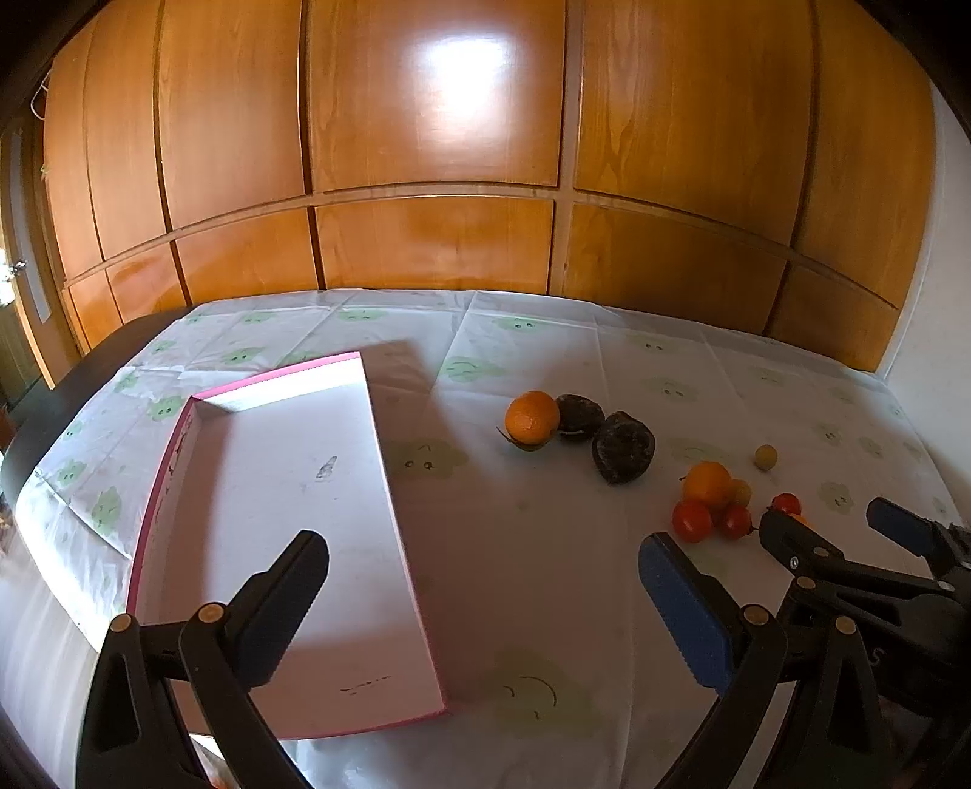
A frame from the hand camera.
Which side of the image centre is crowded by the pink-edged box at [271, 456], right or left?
Left
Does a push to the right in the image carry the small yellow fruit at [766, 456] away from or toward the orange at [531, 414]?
Away from
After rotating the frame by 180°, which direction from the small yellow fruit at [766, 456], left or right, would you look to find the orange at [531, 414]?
Right
